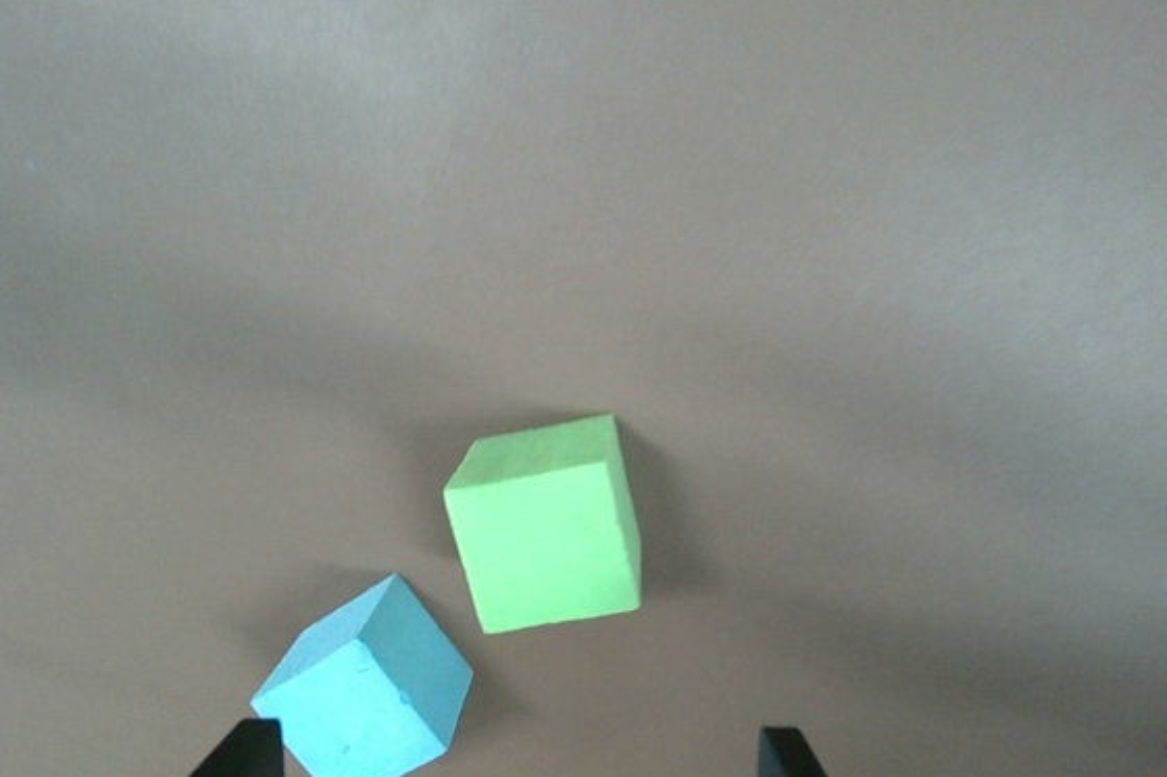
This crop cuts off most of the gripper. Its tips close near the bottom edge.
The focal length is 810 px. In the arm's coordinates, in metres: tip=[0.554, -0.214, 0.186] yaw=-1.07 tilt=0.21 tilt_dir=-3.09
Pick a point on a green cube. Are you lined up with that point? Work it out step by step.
Green cube: pixel (540, 515)
Going straight down, the gripper lands at: (577, 533)
Gap right in the image ~ -0.013 m
Gap up in the image ~ 0.007 m
Image right, in the arm's axes = (cos(yaw), sin(yaw)) = (cos(-1.07), sin(-1.07)) = (0.480, -0.877)
Image up, in the arm's axes = (-sin(yaw), cos(yaw)) = (0.877, 0.480)
Move = gap right * image right + gap up * image up = -0.013 * (0.480, -0.877) + 0.007 * (0.877, 0.480) = (0.000, 0.015) m
New position = tip + move = (0.554, -0.214) + (0.000, 0.015) = (0.554, -0.199) m
Length of the move = sqrt(0.000**2 + 0.015**2) = 0.015 m
Lined up (within 0.02 m)? 0.015 < 0.02, so yes
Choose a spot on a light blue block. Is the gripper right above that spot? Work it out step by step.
Light blue block: pixel (365, 694)
Going straight down, the gripper lands at: (577, 533)
Gap right in the image ~ -0.087 m
Gap up in the image ~ -0.072 m
Image right, in the arm's axes = (cos(yaw), sin(yaw)) = (cos(-1.07), sin(-1.07)) = (0.480, -0.877)
Image up, in the arm's axes = (-sin(yaw), cos(yaw)) = (0.877, 0.480)
Move = gap right * image right + gap up * image up = -0.087 * (0.480, -0.877) + (-0.072) * (0.877, 0.480) = (-0.105, 0.042) m
New position = tip + move = (0.554, -0.214) + (-0.105, 0.042) = (0.449, -0.172) m
Length of the move = sqrt((-0.105)**2 + 0.042**2) = 0.113 m
Lined up (within 0.02 m)? 0.113 >= 0.02, so no
